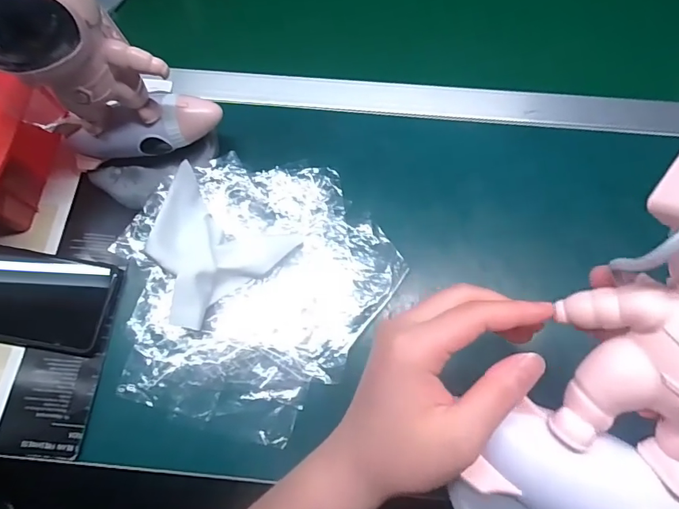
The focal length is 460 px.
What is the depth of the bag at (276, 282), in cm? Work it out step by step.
Edges: (110, 250), (399, 252)
Actual size ~ 25.4 cm
Apparent size = sqrt((399 - 110)**2 + (252 - 250)**2) = 289 px
Distance = focal length * actual size / apparent size = 460 * 25.4 / 289 = 40.4 cm
